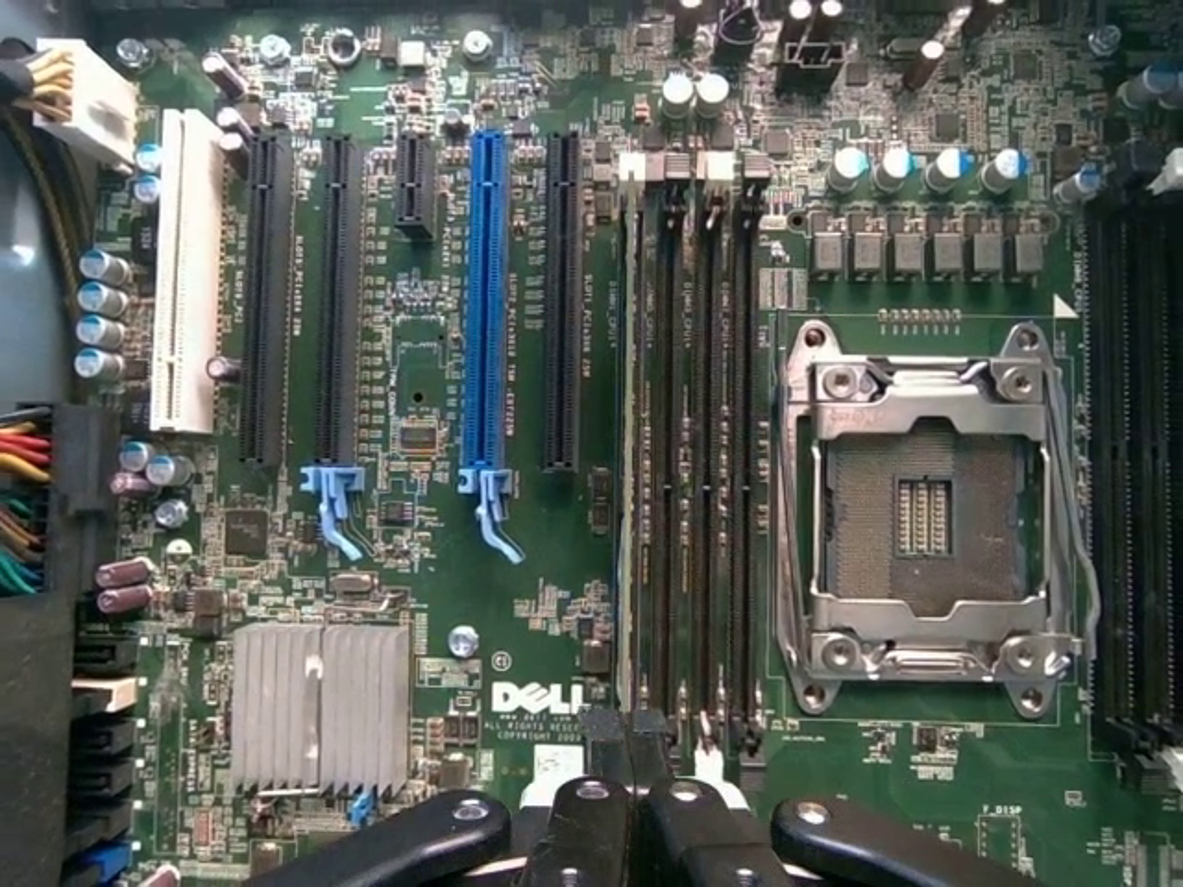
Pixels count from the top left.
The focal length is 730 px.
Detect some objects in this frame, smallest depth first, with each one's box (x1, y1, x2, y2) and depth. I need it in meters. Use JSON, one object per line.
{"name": "colorful wire bundle", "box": [0, 48, 74, 122], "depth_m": 0.178}
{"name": "silver heatsink", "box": [231, 625, 412, 793], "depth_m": 0.191}
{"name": "white power connector", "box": [33, 39, 139, 172], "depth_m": 0.195}
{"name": "green computer motherboard", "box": [102, 2, 1183, 885], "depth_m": 0.201}

